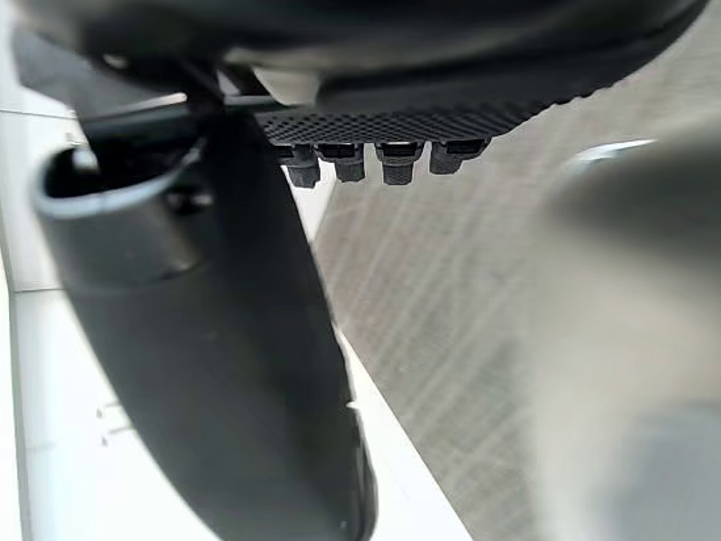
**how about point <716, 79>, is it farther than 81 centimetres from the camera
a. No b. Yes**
a.

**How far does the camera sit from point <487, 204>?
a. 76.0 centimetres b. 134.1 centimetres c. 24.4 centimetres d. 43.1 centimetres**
a.

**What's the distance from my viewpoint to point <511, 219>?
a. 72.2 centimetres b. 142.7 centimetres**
a.

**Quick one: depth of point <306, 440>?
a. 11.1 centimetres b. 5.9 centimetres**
b.

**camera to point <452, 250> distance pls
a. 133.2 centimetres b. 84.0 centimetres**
b.

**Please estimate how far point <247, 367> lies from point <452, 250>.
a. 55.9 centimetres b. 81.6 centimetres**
b.

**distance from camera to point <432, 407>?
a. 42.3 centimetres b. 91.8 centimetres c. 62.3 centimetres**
b.

